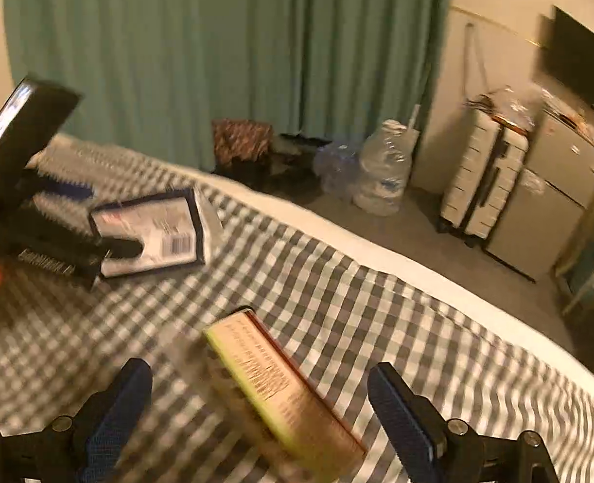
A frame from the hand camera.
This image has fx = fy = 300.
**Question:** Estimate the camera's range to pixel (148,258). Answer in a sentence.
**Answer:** Its depth is about 9.4 inches.

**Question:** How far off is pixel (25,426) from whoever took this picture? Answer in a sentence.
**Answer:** It's about 5.0 inches away.

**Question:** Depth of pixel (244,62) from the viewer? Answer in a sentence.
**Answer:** That's 54.9 inches.

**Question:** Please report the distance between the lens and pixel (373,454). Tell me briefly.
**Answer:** 6.1 inches.

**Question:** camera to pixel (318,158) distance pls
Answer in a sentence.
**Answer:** I'd estimate 56.8 inches.

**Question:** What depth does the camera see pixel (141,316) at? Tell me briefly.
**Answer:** Estimated at 8.7 inches.

